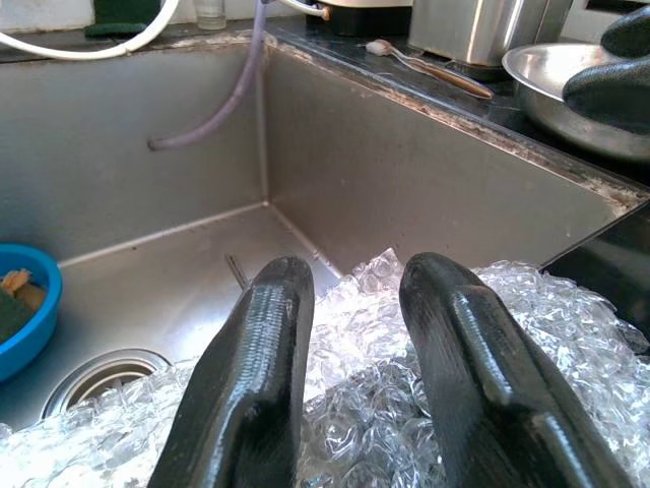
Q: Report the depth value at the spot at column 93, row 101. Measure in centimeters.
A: 39.9 cm.
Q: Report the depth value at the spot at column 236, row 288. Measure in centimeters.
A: 46.7 cm.
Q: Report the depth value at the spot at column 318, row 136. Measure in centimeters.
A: 42.7 cm.
